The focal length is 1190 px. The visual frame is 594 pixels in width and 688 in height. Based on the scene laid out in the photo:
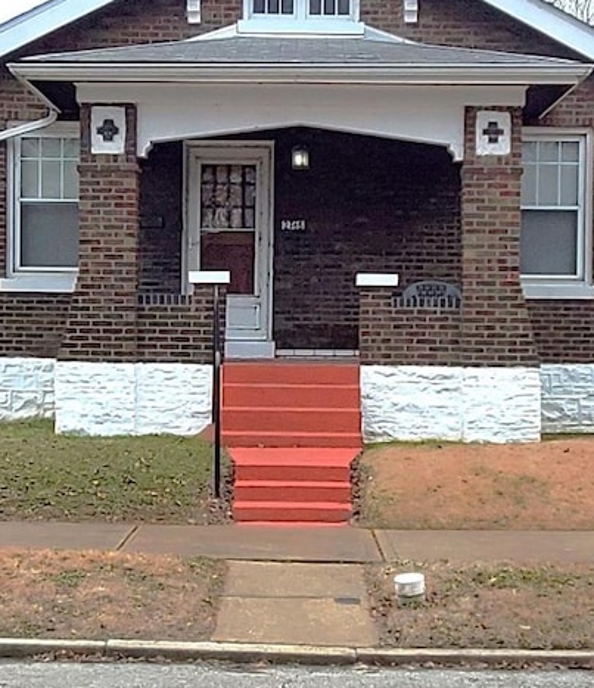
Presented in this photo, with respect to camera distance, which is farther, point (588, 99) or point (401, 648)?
point (588, 99)

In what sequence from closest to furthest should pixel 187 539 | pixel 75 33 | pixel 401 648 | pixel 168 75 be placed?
pixel 401 648
pixel 187 539
pixel 168 75
pixel 75 33

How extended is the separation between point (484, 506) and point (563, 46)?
5.87 meters

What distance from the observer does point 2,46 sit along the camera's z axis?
503 inches

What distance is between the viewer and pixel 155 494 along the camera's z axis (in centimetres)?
985

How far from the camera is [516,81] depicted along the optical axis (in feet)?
36.6

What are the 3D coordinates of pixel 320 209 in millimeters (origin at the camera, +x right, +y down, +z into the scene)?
(272, -1551, 13643)

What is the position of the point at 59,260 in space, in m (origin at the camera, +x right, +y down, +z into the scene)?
(-2.63, -0.93, 13.14)

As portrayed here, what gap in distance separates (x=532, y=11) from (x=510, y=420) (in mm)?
4732

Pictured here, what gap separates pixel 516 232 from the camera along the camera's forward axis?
453 inches

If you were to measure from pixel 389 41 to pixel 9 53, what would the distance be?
4.21 metres

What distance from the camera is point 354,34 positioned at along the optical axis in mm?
13234

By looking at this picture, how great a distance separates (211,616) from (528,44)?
8533mm

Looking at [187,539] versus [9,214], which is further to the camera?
[9,214]

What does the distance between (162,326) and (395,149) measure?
3835 mm

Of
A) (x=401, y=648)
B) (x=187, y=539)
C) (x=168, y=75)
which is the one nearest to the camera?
(x=401, y=648)

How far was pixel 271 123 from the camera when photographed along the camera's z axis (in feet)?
38.0

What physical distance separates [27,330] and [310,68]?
4.35 meters

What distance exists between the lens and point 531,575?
7746 millimetres

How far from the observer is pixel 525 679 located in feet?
20.4

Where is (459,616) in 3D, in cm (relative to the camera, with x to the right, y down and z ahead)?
(95, 159, 699)

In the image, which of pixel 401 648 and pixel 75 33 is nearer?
pixel 401 648

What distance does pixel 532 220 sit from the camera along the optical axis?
13.2m
